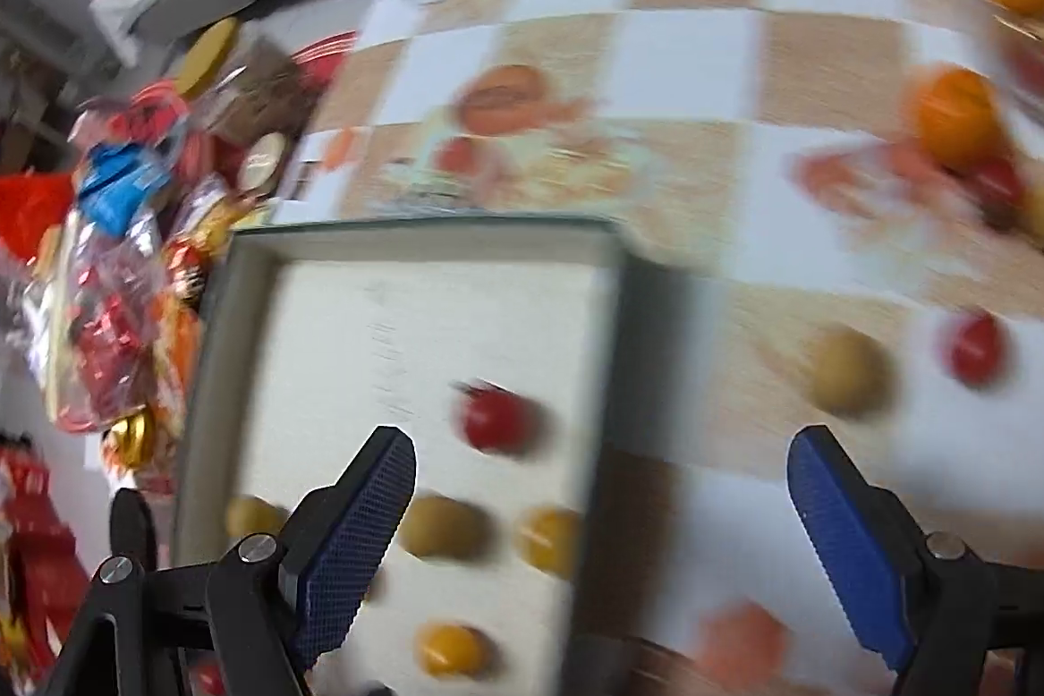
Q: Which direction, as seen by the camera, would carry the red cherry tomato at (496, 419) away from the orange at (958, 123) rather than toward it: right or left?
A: left
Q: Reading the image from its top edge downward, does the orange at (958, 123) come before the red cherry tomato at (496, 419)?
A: yes
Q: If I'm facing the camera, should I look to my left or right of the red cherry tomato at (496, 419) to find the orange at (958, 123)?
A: left
